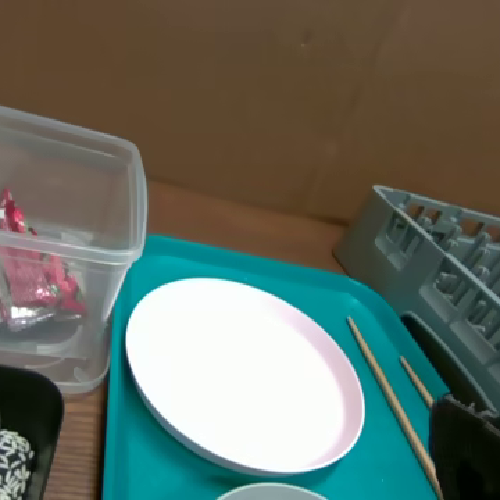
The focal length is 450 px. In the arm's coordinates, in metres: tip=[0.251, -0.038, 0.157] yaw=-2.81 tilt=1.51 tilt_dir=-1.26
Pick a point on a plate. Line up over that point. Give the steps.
Plate: at (245, 374)
Going straight down, the gripper lands: below the image
Gap right in the image ~ 0.083 m
Gap up in the image ~ 0.191 m
Image right, in the arm's axes = (cos(yaw), sin(yaw)) = (cos(-2.81), sin(-2.81)) = (-0.946, -0.326)
Image up, in the arm's axes = (-sin(yaw), cos(yaw)) = (0.326, -0.946)
Move = gap right * image right + gap up * image up = 0.083 * (-0.946, -0.326) + 0.191 * (0.326, -0.946) = (-0.016, -0.208) m
New position = tip + move = (0.251, -0.038) + (-0.016, -0.208) = (0.235, -0.246) m
Length of the move = sqrt((-0.016)**2 + (-0.208)**2) = 0.209 m
Already lined up (within 0.02 m)? 0.209 >= 0.02, so no
